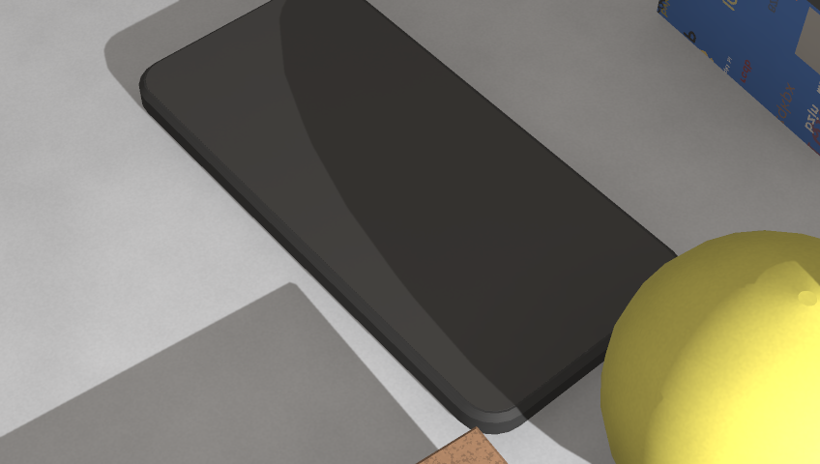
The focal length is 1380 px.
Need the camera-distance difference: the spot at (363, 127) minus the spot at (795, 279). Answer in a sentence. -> My estimate is 10.2 cm.
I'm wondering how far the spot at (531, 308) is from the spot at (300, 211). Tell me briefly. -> Around 6.2 cm.
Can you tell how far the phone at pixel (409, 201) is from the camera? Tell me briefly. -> Approximately 34.2 cm.
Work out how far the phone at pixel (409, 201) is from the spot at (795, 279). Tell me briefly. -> ~11.3 cm
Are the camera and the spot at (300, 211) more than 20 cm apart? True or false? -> True
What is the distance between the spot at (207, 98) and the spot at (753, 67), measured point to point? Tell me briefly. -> ~14.5 cm
